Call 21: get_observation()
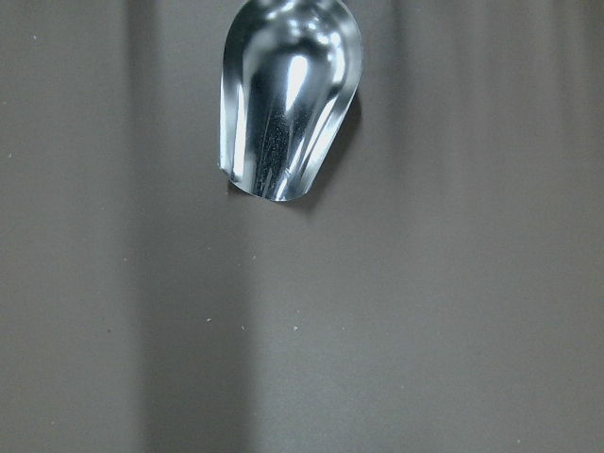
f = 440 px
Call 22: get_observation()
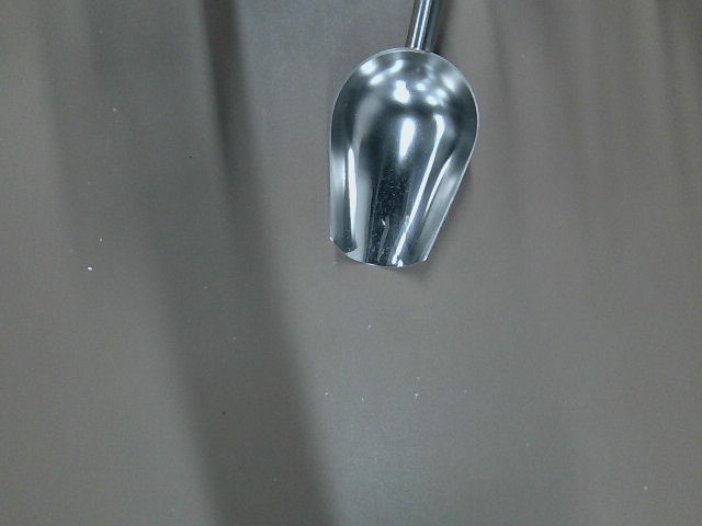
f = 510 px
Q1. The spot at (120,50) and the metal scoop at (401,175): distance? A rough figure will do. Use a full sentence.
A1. The real-world distance between the spot at (120,50) and the metal scoop at (401,175) is approximately 223 mm.

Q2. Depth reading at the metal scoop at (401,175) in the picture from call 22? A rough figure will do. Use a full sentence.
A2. The depth at the metal scoop at (401,175) in the picture from call 22 is 346 mm.

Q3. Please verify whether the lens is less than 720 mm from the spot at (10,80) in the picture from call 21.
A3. yes

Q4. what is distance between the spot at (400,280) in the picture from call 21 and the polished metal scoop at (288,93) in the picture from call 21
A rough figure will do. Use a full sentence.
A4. Measured point to point, the spot at (400,280) in the picture from call 21 and the polished metal scoop at (288,93) in the picture from call 21 are 161 mm apart.

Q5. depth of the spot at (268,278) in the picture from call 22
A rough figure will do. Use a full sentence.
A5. Relative to the camera, the spot at (268,278) in the picture from call 22 sits at a depth of 375 mm.

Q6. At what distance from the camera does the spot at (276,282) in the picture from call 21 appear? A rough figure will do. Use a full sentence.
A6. In camera coordinates, the spot at (276,282) in the picture from call 21 has a depth of 335 mm.

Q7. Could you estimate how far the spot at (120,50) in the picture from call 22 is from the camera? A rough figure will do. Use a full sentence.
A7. The camera sees the spot at (120,50) in the picture from call 22 at a depth of 366 mm.

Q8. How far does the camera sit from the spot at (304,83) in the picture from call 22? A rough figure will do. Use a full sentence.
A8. The distance from the camera to the spot at (304,83) in the picture from call 22 comes out to 367 mm.

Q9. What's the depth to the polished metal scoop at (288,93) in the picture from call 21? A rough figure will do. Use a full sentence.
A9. The polished metal scoop at (288,93) in the picture from call 21 appears at a camera distance of 308 mm.

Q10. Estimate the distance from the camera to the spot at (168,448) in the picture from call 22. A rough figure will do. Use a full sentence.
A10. Measured from the camera, the spot at (168,448) in the picture from call 22 is 383 mm away.

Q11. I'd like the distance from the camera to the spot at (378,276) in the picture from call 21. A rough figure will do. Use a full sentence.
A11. The distance between the lens and the spot at (378,276) in the picture from call 21 is 332 mm.

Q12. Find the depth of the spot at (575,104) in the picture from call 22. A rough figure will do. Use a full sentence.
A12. The spot at (575,104) in the picture from call 22 has a depth from the camera of 366 mm.

